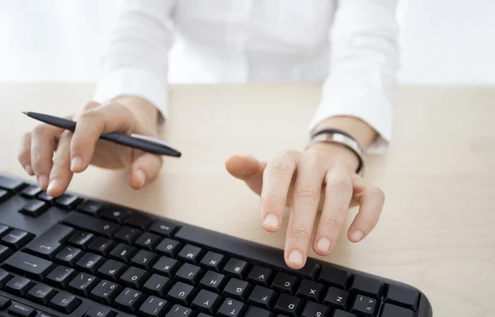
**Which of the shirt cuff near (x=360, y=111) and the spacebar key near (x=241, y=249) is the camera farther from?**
shirt cuff

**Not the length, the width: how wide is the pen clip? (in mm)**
5

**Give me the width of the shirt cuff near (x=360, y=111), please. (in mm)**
76

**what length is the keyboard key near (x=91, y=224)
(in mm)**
42

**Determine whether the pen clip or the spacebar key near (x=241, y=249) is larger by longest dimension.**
spacebar key

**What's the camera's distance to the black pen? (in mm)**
658

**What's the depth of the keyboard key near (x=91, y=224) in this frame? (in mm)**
583

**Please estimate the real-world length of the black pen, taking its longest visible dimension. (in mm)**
147

